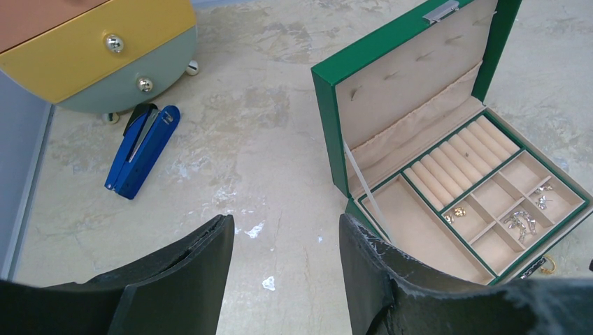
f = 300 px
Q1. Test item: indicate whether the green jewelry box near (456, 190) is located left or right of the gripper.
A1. right

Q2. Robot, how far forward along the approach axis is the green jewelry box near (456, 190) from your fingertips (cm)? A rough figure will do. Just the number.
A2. 14

